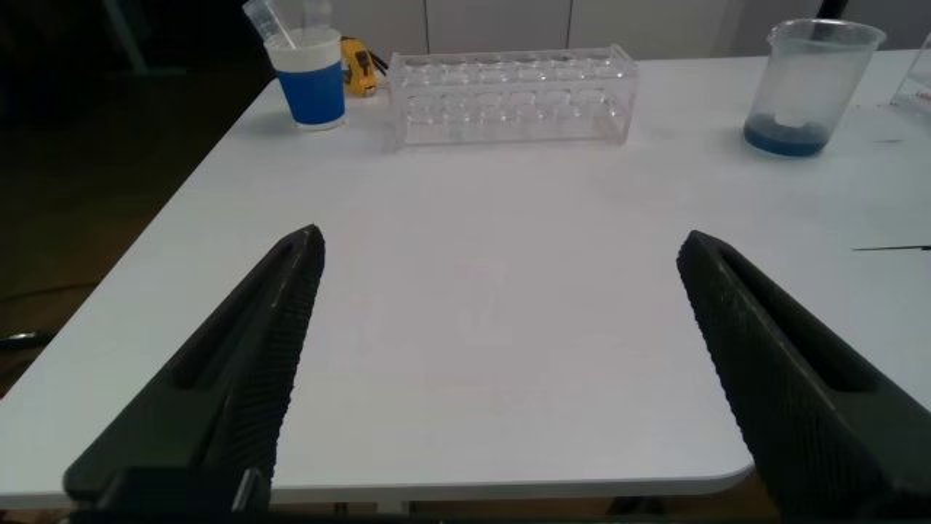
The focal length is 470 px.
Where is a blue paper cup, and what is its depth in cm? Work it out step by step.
Location: (309, 67)
Endpoints: (279, 81), (340, 77)
Apparent span = √((340 − 279)² + (81 − 77)²) = 61 px
Actual span ≈ 6.3 cm
Distance = focal length × actual span ÷ apparent span = 470 × 6.3 ÷ 61 = 48.5 cm
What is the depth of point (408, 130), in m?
0.482
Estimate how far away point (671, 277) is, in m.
0.325
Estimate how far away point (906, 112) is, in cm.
50.0
